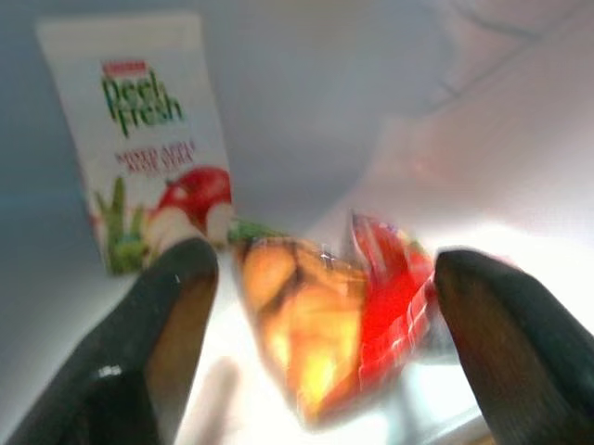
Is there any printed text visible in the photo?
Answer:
Yes, printed text is visible on the carton.
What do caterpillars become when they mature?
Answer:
Caterpillars become butterflies or moths when they mature.
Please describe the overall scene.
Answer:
A white carton labelled "Peel Fresh" lies on a pale surface, near a blurry orange and red packet. Two dark gripper fingers extend into view from the bottom of the photo, one on either side of the packet.
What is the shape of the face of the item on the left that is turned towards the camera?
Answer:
It is roughly rectangular.
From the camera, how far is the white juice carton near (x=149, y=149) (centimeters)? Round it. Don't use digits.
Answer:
Seventeen centimetres.
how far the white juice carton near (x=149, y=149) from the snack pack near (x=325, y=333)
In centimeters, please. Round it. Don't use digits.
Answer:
Eleven centimetres.
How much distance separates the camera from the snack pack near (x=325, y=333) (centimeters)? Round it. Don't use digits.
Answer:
Thirteen centimetres.
